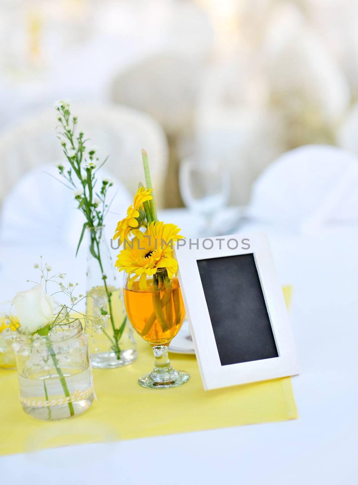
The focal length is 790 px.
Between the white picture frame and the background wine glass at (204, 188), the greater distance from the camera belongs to the background wine glass.
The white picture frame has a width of 4.8 in.
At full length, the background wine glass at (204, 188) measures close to 6.9 in.
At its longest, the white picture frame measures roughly 7.4 in.
